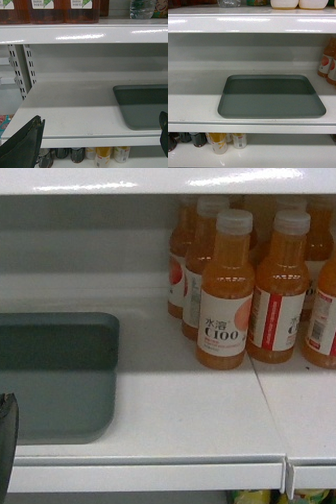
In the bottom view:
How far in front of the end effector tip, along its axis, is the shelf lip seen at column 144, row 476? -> 7.6 inches
